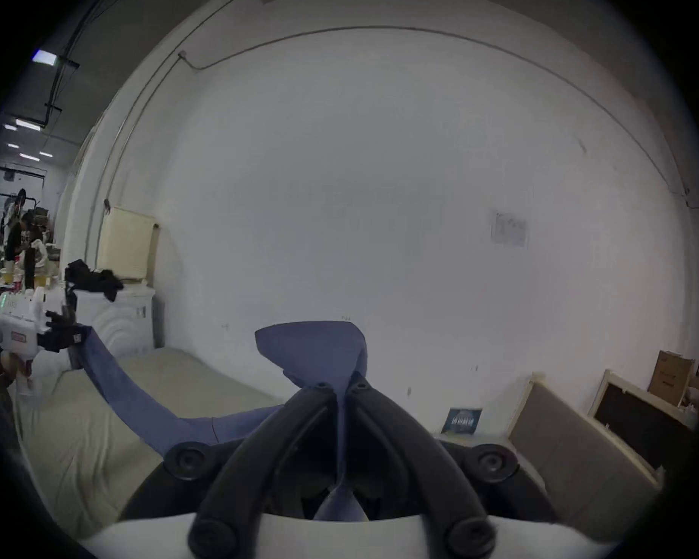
farthest of the surface at 510,393 and the surface at 208,163 = the surface at 208,163
depth at the surface at 273,197 = 97.2 cm
range to the surface at 193,206 = 108.0 cm
how much farther the surface at 210,225 is than the surface at 357,276 = 14.7 cm
camera depth of the surface at 398,292 = 86.6 cm
distance from the surface at 273,197 to the surface at 398,292 = 74.2 cm
